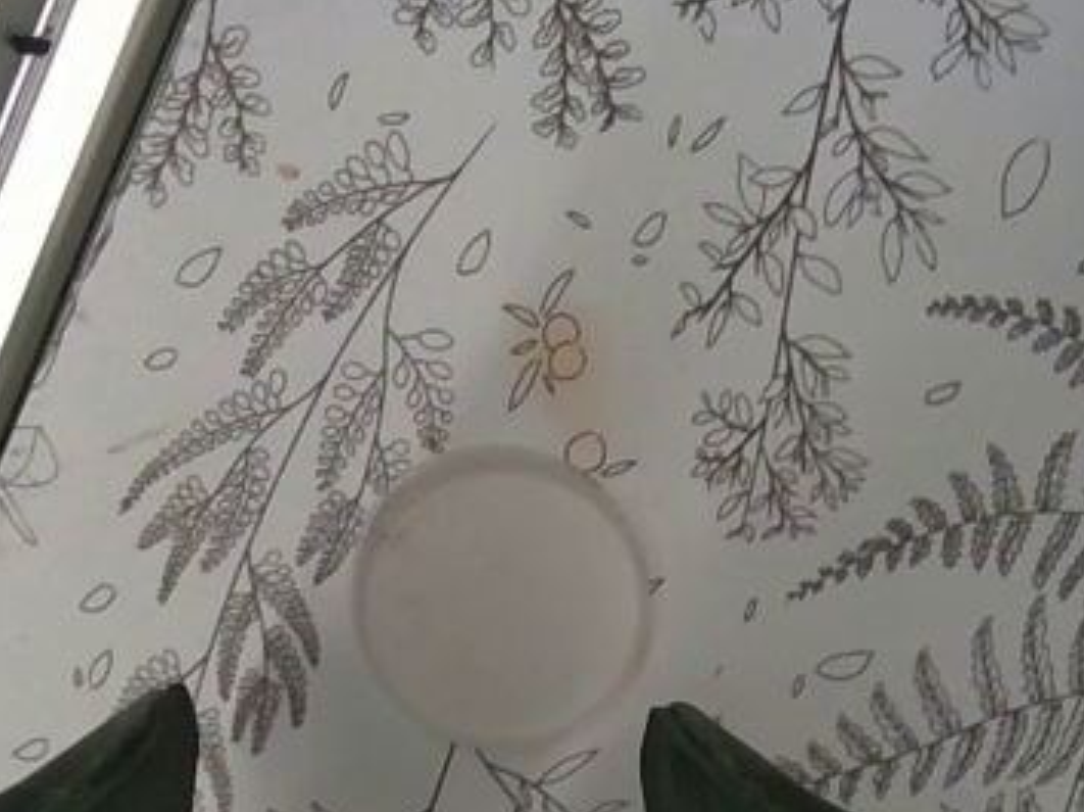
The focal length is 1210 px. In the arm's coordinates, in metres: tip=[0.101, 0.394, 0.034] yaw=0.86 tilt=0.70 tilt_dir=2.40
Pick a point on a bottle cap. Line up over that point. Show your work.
Bottle cap: pixel (503, 592)
Spot straight below the gripper: (416, 678)
Offset right in the picture ≈ 0.013 m
Offset up in the picture ≈ 0.013 m
Picture right, in the arm's axes = (cos(yaw), sin(yaw)) = (cos(0.86), sin(0.86)) = (0.652, 0.758)
Picture up, in the arm's axes = (-sin(yaw), cos(yaw)) = (-0.758, 0.652)
Move = offset right × picture right + offset up × picture up = 0.013 × (0.652, 0.758) + 0.013 × (-0.758, 0.652) = (-0.001, 0.018) m
Goal = tip + move = (0.101, 0.394) + (-0.001, 0.018) = (0.100, 0.412) m
Distance to move = √((-0.001)² + 0.018²) = 0.018 m
Lined up to begin with (within 0.02 m)? 0.018 < 0.02, so yes
